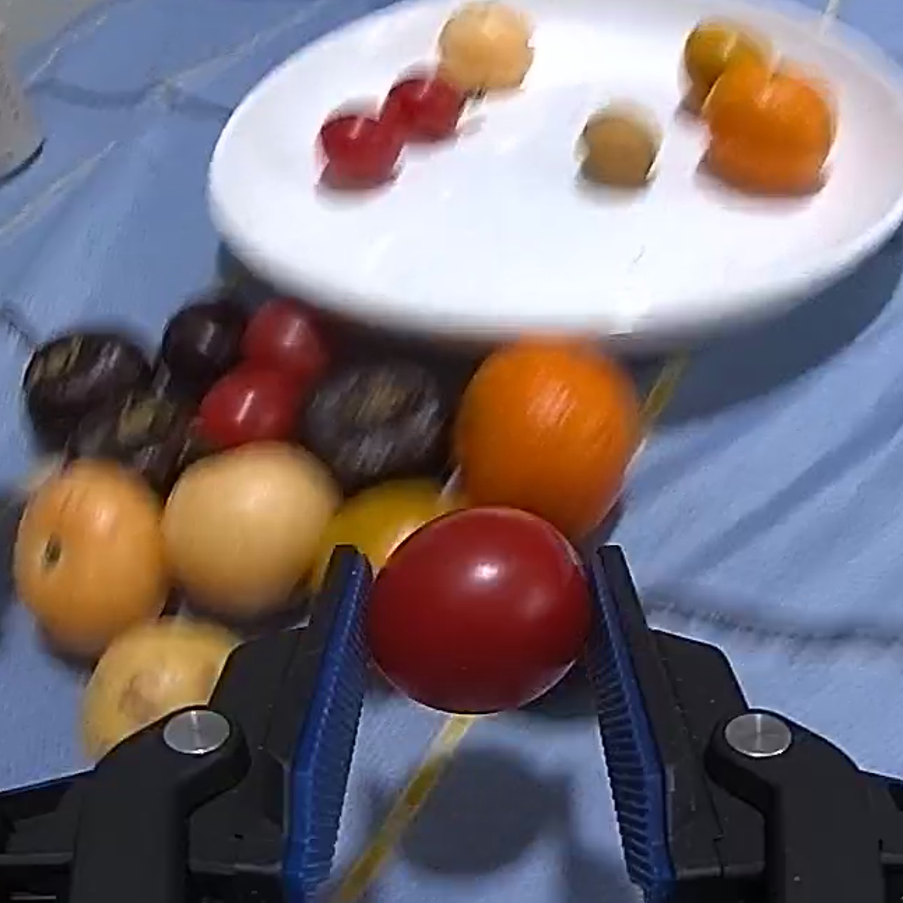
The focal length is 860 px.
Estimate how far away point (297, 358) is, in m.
0.235
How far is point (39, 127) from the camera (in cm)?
41.9
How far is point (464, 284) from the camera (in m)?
0.270
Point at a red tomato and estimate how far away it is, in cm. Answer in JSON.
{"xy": [480, 608], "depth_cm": 10.6}
